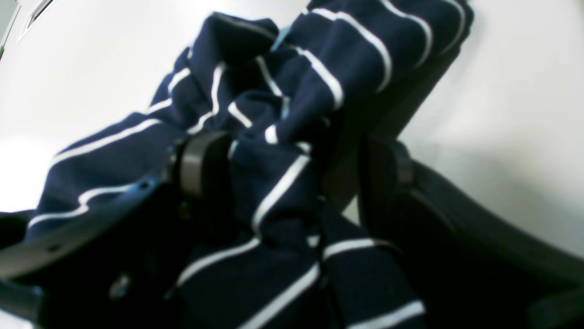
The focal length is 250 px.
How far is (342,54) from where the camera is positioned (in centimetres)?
10.8

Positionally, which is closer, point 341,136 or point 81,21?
point 341,136

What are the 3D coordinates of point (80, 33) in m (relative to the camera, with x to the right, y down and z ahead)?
(-0.276, -0.170, 0.323)

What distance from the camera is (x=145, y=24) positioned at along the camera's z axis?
0.26 meters

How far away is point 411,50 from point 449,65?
3.3cm

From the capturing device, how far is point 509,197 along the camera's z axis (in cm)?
11.1

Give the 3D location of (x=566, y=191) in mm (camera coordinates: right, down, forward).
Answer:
(117, 11, 104)

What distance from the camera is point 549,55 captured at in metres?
0.12

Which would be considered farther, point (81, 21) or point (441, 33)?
point (81, 21)

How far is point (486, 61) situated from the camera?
12.7 cm

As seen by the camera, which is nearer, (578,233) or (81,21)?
(578,233)

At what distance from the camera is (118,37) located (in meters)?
0.28

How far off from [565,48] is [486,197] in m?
0.08

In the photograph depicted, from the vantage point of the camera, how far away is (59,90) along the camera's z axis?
12.18 inches

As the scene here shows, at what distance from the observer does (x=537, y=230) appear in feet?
0.34

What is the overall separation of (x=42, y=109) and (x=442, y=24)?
440 millimetres

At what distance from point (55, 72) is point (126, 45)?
0.15m

